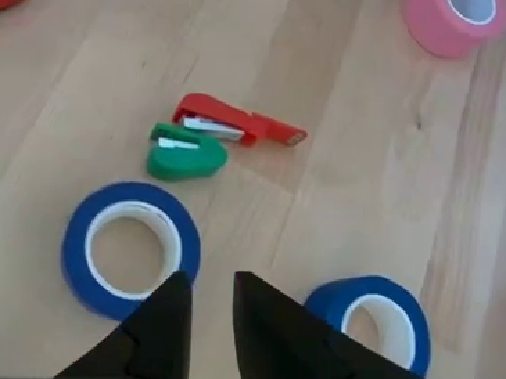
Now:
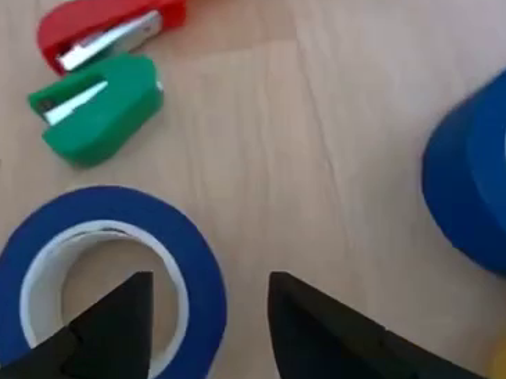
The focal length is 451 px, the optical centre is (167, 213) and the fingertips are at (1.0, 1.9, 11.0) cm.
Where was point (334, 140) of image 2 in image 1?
[282, 248]
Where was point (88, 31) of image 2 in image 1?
[208, 116]
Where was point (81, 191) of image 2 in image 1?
[156, 188]
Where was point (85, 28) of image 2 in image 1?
[208, 114]
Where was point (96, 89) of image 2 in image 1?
[191, 145]
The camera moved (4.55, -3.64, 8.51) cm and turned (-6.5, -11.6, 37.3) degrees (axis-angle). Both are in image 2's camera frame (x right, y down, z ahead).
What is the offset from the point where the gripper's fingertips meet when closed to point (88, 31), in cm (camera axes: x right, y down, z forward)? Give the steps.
Match in image 1: (208, 116)
Lens distortion: small
Without the rotation = (208, 116) rotated by (6.5, 11.6, -37.3) degrees = (210, 26)
Shift in x = 210 - 88 = 122 px
Pixels from centre = 210 - 167 = 43 px
Depth = (focal length × move right - pixels from centre × move ahead) / shift = (451 × 4.55 - 43 × 8.51) / 122 = (2052.05 - 365.93) / 122 = 1686.12 / 122 = 13.8 cm
Right of the camera = (x - centre x) × depth / focal length = (88 - 167) × 13.8 / 451 = -2.4 cm
Down from the camera = (y - centre y) × depth / focal length = (31 - 213) × 13.8 / 451 = -5.6 cm
Offset = (right, down, depth) - fingertips = (-2.4, -5.6, 13.8) - (1.0, 1.9, 11.0) = (-3.4, -7.5, 2.8) cm
If I closed now, would that point be between the fingertips? no
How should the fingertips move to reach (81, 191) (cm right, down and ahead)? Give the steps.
Match in image 1: (156, 188)
Lens distortion: small
Without the rotation = (156, 188) rotated by (6.5, 11.6, -37.3) degrees = (212, 122)
Shift in x = 212 - 81 = 131 px
Pixels from centre = 212 - 167 = 45 px
Depth = (focal length × move right - pixels from centre × move ahead) / shift = (451 × 4.55 - 45 × 8.51) / 131 = (2052.05 - 382.95) / 131 = 1669.1 / 131 = 12.7 cm
Right of the camera = (x - centre x) × depth / focal length = (81 - 167) × 12.7 / 451 = -2.4 cm
Down from the camera = (y - centre y) × depth / focal length = (191 - 213) × 12.7 / 451 = -0.6 cm
Offset = (right, down, depth) - fingertips = (-2.4, -0.6, 12.7) - (1.0, 1.9, 11.0) = (-3.4, -2.5, 1.7) cm
If I closed now, would that point be between the fingertips? no
